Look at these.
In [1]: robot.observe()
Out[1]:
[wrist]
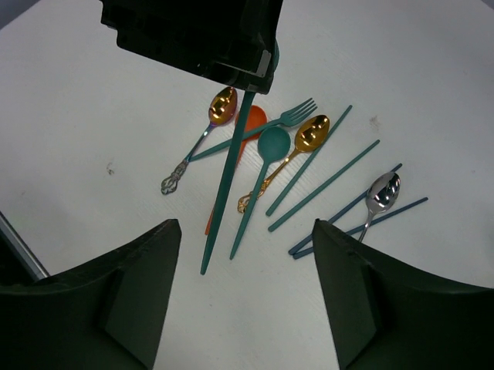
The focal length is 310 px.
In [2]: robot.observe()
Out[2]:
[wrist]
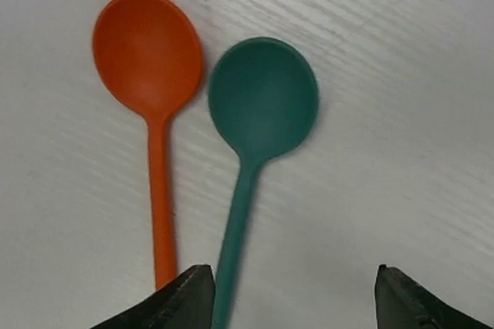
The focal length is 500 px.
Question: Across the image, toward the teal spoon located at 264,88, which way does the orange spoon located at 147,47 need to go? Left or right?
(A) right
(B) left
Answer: (A)

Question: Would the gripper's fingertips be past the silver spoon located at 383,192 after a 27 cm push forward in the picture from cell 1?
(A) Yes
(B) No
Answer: (A)

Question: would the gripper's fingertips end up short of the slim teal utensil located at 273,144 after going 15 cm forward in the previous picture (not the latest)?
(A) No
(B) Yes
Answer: (B)

